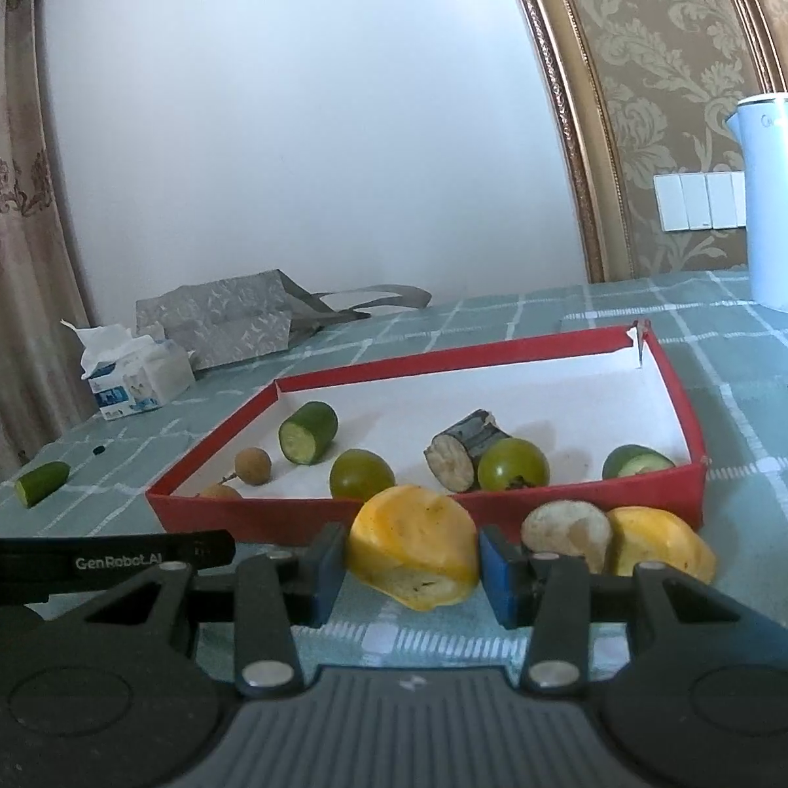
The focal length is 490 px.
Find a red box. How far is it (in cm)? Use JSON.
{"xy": [583, 394], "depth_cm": 32.3}
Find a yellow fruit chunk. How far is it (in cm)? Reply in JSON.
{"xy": [412, 538], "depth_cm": 12.3}
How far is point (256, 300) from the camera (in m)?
0.649
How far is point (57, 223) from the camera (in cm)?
99.9
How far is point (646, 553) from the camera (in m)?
0.150
